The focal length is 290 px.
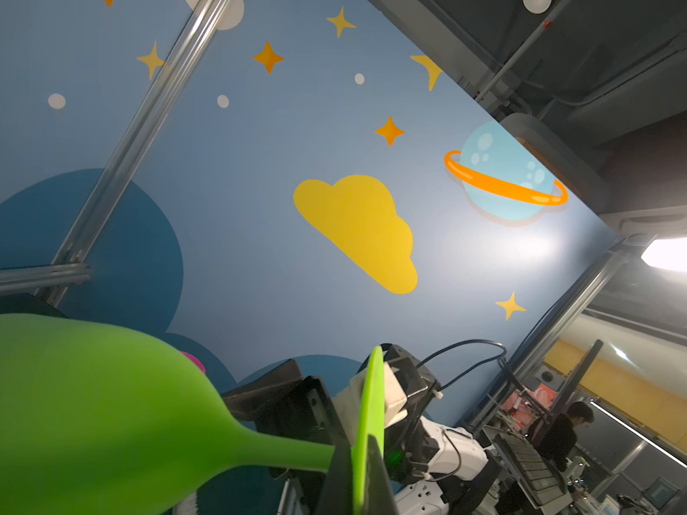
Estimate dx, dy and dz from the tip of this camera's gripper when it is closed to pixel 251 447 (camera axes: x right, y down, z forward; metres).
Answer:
(-0.037, 0.007, 0.016)

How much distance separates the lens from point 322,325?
0.71 metres

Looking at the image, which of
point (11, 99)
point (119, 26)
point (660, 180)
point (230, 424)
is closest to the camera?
point (230, 424)

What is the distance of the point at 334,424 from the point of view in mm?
235

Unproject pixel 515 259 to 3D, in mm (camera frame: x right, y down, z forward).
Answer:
(421, 9, 693)

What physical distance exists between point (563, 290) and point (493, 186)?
30.0 cm

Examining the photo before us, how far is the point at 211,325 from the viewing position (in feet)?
2.36

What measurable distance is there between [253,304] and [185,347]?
0.20 metres

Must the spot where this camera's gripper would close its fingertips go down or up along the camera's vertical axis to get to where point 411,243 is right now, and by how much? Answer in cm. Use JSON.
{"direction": "up", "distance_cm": 8.5}

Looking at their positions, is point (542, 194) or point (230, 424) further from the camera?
point (542, 194)

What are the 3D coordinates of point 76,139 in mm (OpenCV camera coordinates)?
(-495, -202, 579)

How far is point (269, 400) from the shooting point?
0.22 meters

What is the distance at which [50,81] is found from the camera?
49.3 centimetres

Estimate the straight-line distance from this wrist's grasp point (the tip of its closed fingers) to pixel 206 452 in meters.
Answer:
0.05

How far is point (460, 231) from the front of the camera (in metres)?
0.69

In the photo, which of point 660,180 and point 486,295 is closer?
point 486,295

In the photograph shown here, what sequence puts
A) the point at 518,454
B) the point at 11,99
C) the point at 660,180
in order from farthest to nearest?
the point at 660,180, the point at 518,454, the point at 11,99

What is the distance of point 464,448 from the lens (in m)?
0.43

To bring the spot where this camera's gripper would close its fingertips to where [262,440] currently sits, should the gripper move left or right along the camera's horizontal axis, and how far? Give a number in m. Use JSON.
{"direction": "left", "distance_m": 0.034}

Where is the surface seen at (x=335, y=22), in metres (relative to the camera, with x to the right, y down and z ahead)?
(-0.015, -0.460, 0.664)

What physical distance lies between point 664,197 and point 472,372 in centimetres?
255.8

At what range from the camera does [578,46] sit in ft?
8.13

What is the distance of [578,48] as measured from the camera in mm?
2478

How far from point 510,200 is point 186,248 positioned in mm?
775

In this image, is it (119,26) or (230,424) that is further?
(119,26)

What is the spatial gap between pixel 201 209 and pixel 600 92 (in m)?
2.89

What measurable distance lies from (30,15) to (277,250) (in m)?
0.47
